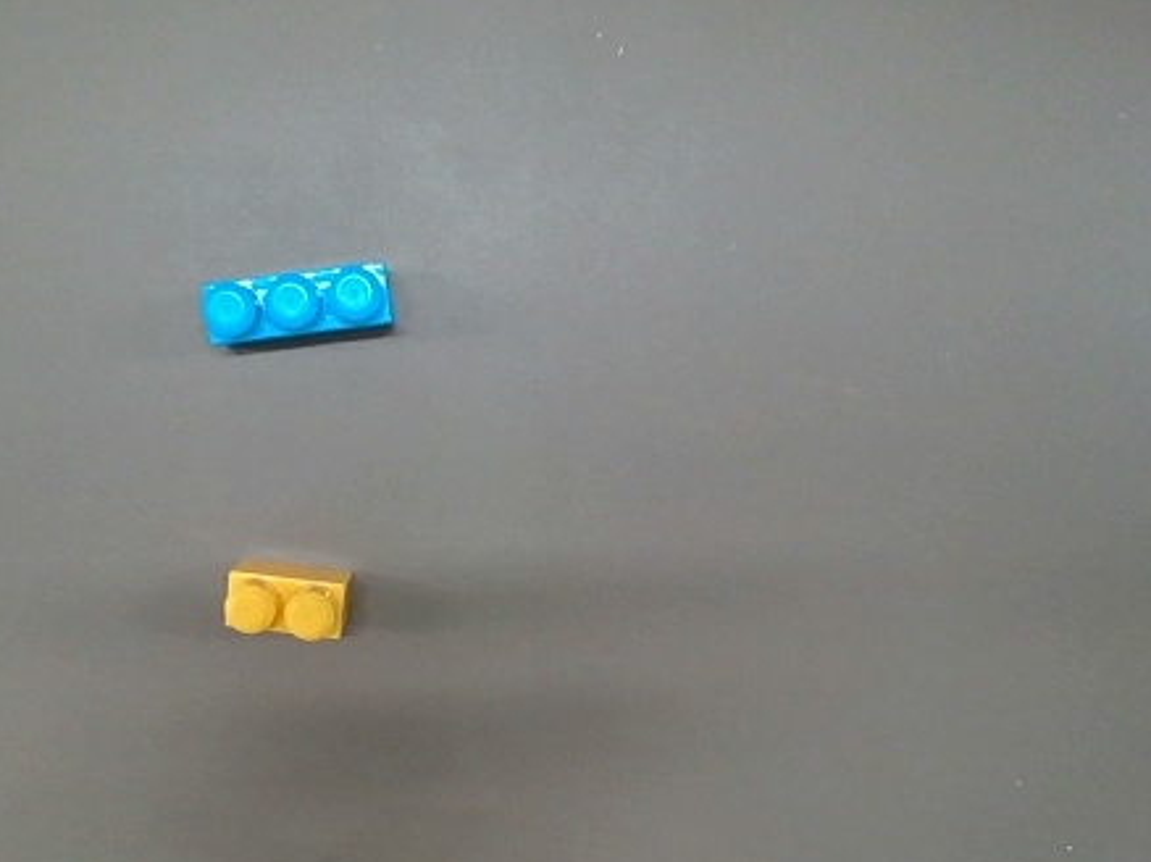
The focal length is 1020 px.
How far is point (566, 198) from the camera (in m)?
0.548
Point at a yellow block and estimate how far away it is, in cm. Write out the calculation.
Location: (274, 597)
Opposite edges: (226, 593), (348, 607)
Span in pixels = √((348 − 226)² + (607 − 593)²) = 123 px
True span ≈ 6.5 cm
Distance from the camera = focal length × true span / span in pixels = 1020 × 6.5 / 123 = 53.9 cm
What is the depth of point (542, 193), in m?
0.548
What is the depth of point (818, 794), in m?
0.605
